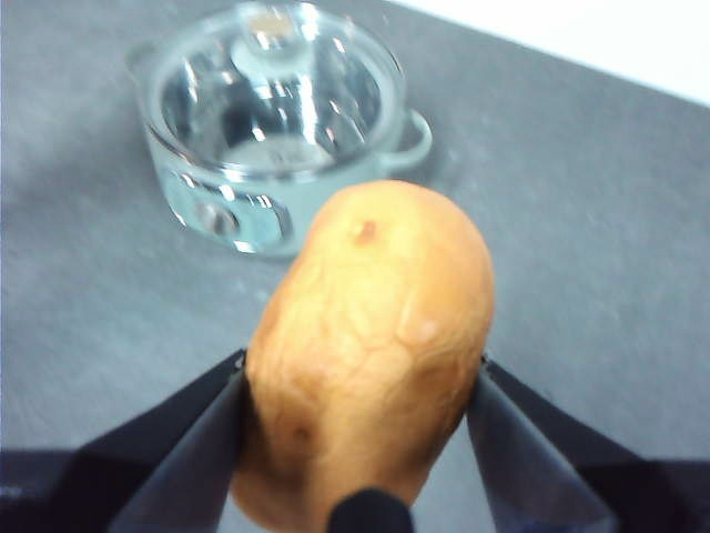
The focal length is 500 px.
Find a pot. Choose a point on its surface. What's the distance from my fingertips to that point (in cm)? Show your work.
Where the fingertips would meet: at (363, 361), depth ≈ 13.4 cm
Pot: at (277, 133), depth ≈ 59.2 cm
Ahead = object depth − fingertip depth = 59.2 − 13.4 = 45.8 cm
Right of the fingertips ≈ -10.2 cm
Down from the fingertips ≈ -18.1 cm
Straight-line distance = √(ahead² + right² + down²) = √(45.8² + (-10.2)² + (-18.1)²) = 50.3 cm
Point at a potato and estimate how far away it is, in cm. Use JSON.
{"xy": [372, 344], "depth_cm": 9.2}
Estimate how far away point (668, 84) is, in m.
0.727
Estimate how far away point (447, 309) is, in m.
0.097
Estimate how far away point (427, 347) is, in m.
0.094
